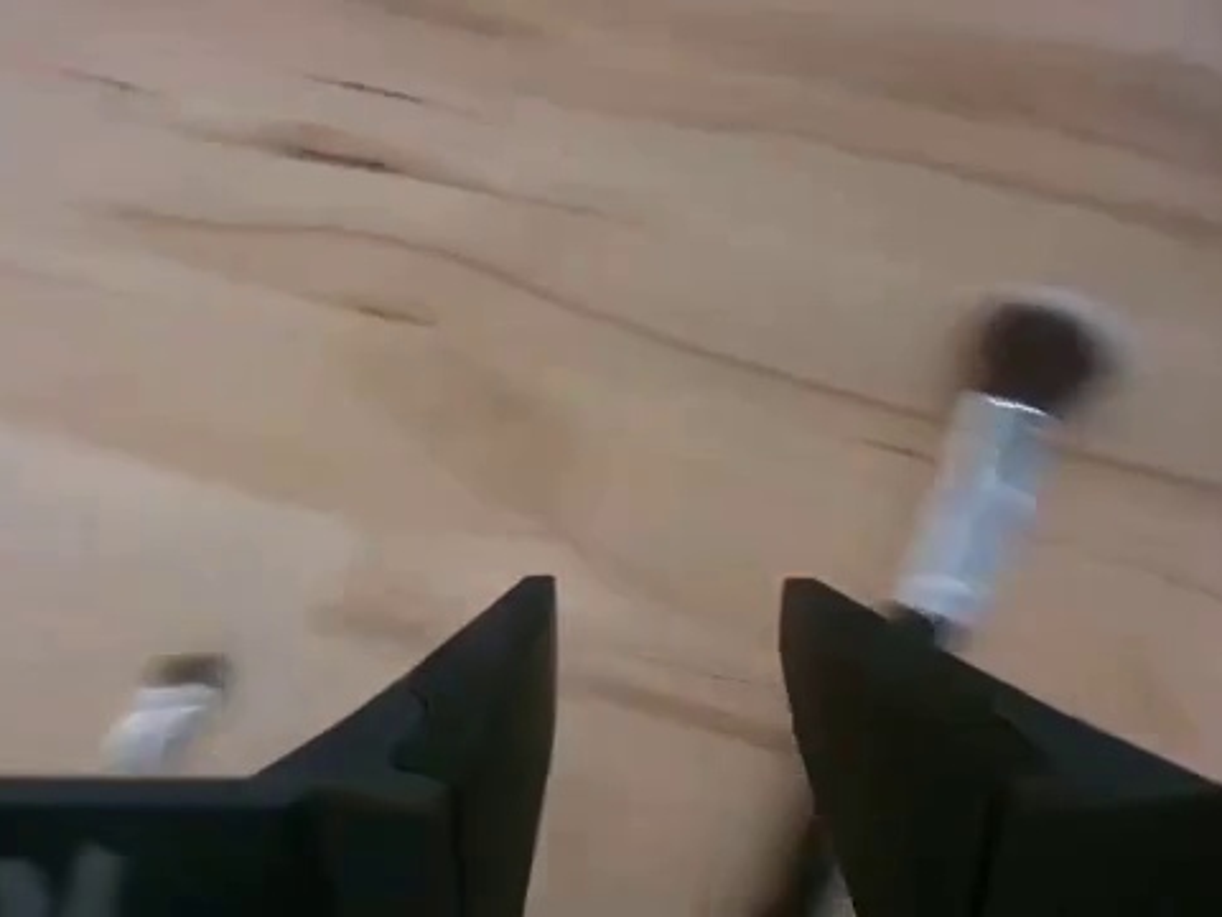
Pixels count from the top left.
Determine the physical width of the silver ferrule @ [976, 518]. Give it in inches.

0.7 inches

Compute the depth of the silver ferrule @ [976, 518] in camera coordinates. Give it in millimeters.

164 millimeters

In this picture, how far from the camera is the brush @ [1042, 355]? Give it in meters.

0.177 meters

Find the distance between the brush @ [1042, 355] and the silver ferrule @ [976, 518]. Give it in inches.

1.6 inches

